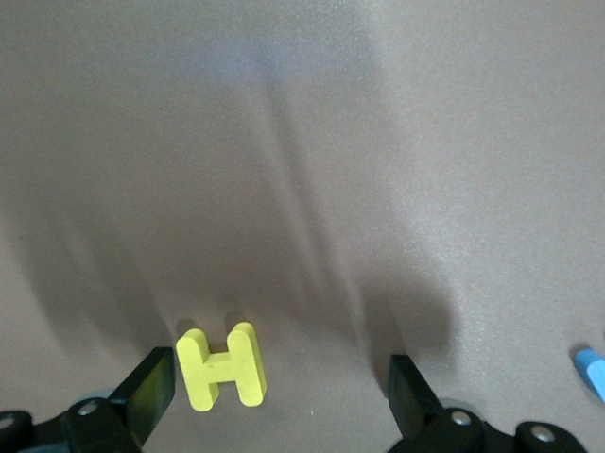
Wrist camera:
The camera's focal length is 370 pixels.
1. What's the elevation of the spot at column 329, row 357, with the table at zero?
0.000 meters
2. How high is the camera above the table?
0.131 meters
